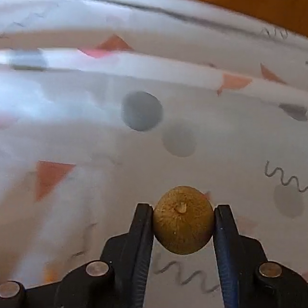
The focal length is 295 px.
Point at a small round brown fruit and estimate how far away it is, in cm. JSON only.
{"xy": [182, 226], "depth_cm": 10.4}
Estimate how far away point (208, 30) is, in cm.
28.8
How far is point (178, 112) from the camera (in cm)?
22.8
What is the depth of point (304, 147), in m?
0.247
